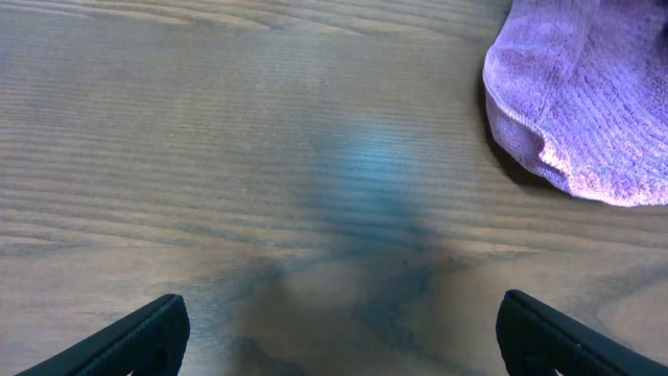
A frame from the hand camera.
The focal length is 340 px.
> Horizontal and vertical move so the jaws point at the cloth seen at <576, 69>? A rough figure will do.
Right: 191 mm / up: 40 mm
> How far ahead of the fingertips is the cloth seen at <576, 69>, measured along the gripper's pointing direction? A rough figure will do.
211 mm
